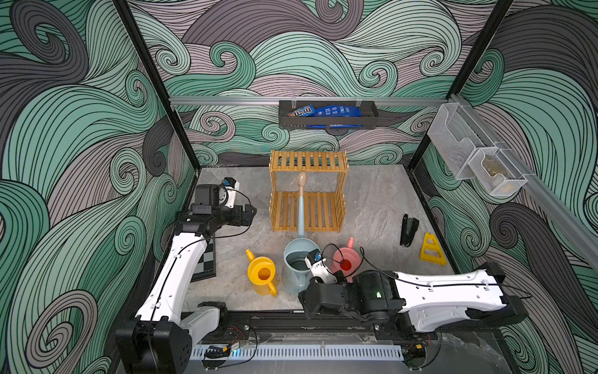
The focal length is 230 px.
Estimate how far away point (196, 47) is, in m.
0.83
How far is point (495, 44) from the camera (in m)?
0.76
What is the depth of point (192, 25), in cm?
78.1
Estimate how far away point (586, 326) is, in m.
0.53
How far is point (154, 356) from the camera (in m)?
0.40
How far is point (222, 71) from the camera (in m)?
0.90
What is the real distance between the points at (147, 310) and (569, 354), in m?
0.97
